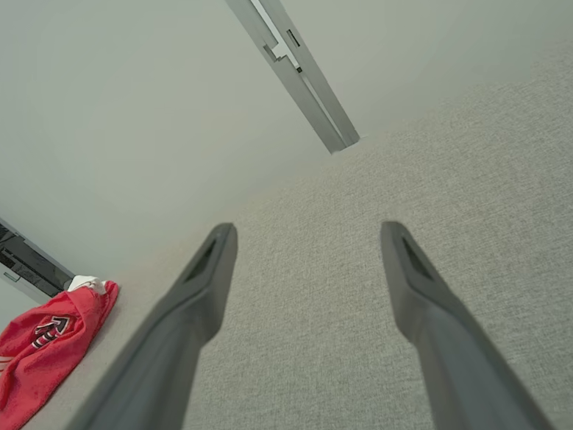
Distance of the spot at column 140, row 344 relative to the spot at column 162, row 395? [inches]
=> approx. 0.5 in
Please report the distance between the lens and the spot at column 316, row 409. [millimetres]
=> approx. 229 mm
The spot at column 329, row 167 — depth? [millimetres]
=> approx. 467 mm
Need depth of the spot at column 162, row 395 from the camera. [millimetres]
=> approx. 65 mm
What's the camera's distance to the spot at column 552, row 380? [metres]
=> approx. 0.166 m
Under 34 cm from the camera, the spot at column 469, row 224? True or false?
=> true
